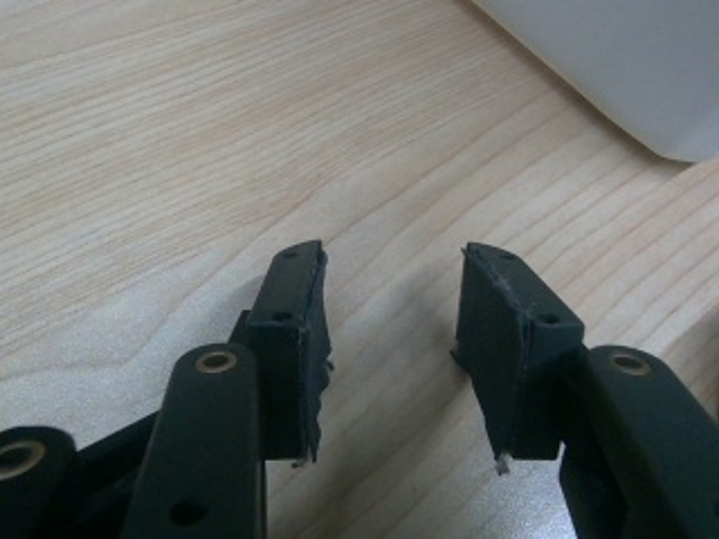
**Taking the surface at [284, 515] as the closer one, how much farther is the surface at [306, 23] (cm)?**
about 6.5 centimeters

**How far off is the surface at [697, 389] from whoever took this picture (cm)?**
about 11.0 centimeters

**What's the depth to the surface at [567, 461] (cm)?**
about 7.1 centimeters

